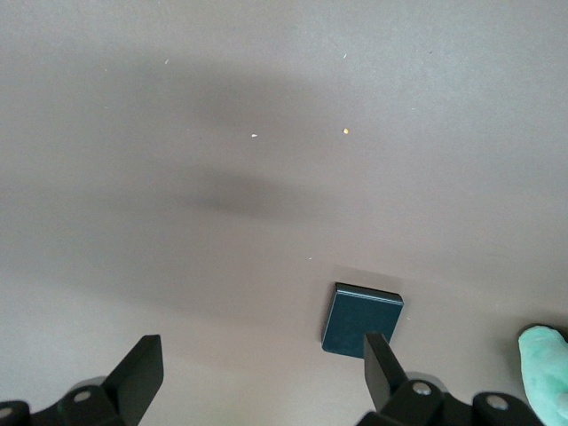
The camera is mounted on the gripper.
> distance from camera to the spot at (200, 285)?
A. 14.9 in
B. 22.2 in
A
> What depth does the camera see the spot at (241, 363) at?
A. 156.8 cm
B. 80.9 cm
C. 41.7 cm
C
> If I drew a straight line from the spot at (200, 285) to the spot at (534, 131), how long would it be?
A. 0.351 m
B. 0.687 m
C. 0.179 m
A
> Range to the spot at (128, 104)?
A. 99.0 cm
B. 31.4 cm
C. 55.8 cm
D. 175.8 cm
B
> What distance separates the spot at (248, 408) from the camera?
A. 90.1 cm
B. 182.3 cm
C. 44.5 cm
C
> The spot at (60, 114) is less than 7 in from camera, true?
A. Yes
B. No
B
